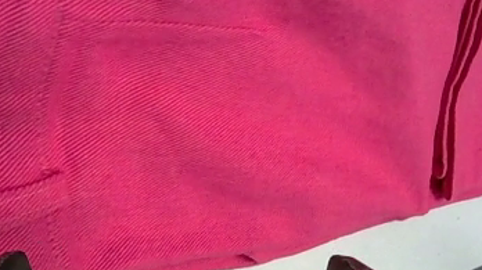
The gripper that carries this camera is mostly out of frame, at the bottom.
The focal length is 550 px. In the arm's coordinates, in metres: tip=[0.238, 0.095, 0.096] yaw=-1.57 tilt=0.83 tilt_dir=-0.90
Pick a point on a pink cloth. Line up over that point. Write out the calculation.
Pink cloth: pixel (155, 74)
Going straight down, the gripper lands at: (70, 203)
Error right in the image ≈ 0.043 m
Error up in the image ≈ 0.039 m
Image right, in the arm's axes = (cos(yaw), sin(yaw)) = (cos(-1.57), sin(-1.57)) = (0.001, -1.000)
Image up, in the arm's axes = (-sin(yaw), cos(yaw)) = (1.000, 0.001)
Move = error right × image right + error up × image up = 0.043 × (0.001, -1.000) + 0.039 × (1.000, 0.001) = (0.039, -0.043) m
Target = tip + move = (0.238, 0.095) + (0.039, -0.043) = (0.277, 0.052) m
Distance to move = √(0.039² + (-0.043)²) = 0.058 m
Lined up to begin with (within 0.02 m)? 0.058 ≥ 0.02, so no
